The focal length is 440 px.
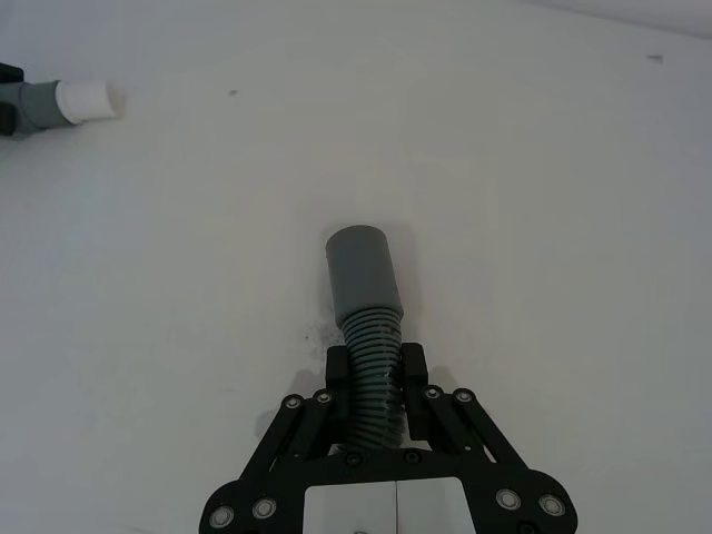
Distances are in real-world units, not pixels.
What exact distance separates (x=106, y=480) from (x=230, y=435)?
0.045m

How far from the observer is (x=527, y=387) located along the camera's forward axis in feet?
0.551

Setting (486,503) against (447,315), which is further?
(447,315)

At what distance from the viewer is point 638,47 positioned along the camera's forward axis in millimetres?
277

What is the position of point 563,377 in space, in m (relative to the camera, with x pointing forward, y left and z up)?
(0.169, -0.080, -0.043)

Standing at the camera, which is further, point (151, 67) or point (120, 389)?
point (151, 67)

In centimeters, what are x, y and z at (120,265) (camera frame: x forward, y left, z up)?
(20.6, 11.3, 0.1)

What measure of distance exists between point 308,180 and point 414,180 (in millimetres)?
55

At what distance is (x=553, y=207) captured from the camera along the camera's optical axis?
21.1 centimetres

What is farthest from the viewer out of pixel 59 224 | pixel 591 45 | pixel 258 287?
pixel 591 45

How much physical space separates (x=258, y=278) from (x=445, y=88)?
0.164 meters

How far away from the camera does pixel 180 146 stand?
0.248 metres

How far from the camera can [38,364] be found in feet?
0.587

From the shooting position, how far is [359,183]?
22.8 cm

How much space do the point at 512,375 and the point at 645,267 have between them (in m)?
0.080

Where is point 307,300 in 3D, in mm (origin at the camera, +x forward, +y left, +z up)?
(190, 22, -15)

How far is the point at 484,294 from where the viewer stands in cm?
18.6

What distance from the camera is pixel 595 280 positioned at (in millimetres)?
186

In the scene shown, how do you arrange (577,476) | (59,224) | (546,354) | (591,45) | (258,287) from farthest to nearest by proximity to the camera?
(591,45)
(59,224)
(258,287)
(546,354)
(577,476)

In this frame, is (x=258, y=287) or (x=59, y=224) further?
(x=59, y=224)

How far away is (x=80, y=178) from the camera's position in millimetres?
237

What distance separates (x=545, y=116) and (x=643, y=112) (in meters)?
0.053

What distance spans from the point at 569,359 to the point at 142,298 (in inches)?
7.20
